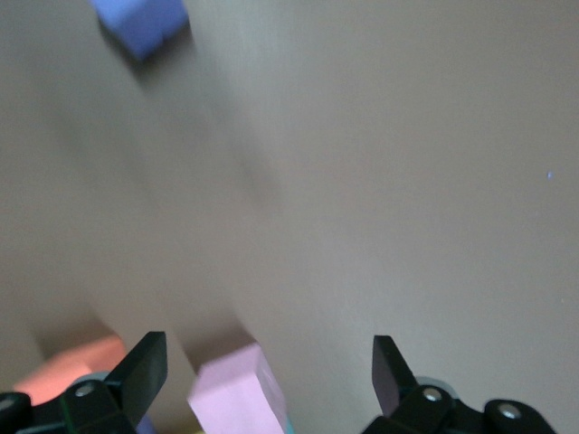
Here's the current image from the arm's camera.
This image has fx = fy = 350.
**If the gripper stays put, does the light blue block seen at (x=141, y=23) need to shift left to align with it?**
nope

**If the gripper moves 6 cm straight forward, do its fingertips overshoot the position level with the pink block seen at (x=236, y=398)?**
nope

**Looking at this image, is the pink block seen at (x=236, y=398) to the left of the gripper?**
yep

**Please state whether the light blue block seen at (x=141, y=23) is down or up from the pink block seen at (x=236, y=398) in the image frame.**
up

